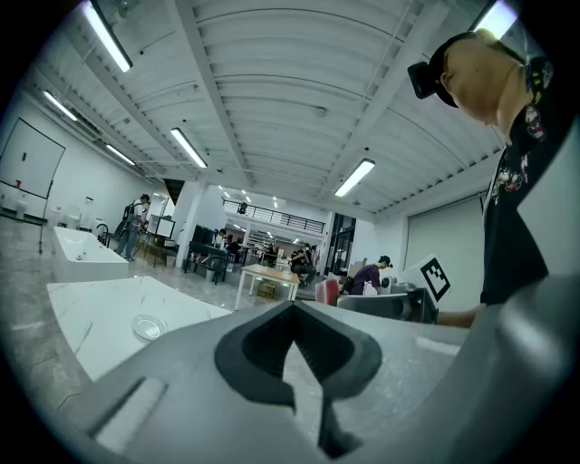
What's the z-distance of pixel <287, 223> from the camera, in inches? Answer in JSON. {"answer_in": 196.8}
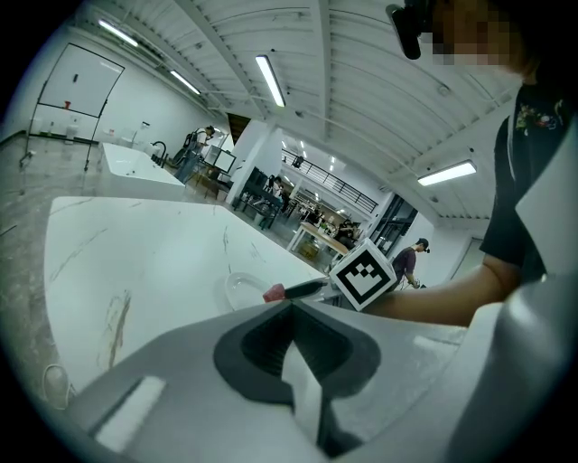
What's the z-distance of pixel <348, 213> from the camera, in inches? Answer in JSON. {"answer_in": 192.8}
